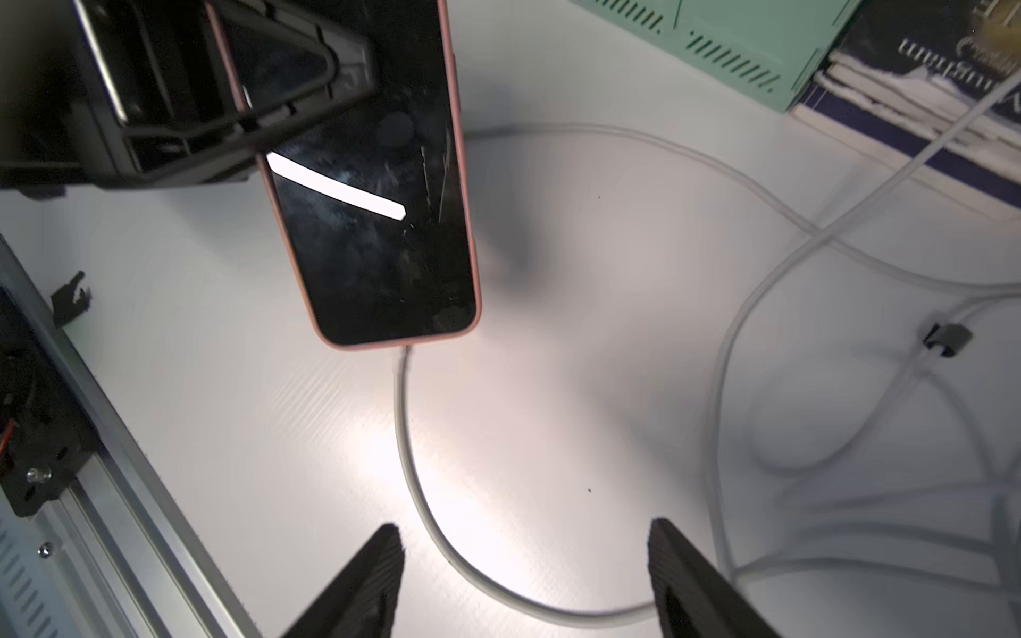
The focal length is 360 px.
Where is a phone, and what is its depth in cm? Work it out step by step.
Pixel: (367, 178)
Endpoints: (265, 180), (463, 159)
Apparent size = √((463 − 265)² + (180 − 159)²) = 199 px
Real size ≈ 6.8 cm
Depth = focal length × real size ÷ apparent size = 360 × 6.8 ÷ 199 = 12.3 cm
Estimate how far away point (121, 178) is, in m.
0.096
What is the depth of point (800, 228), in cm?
21.1
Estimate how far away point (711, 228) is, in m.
0.220
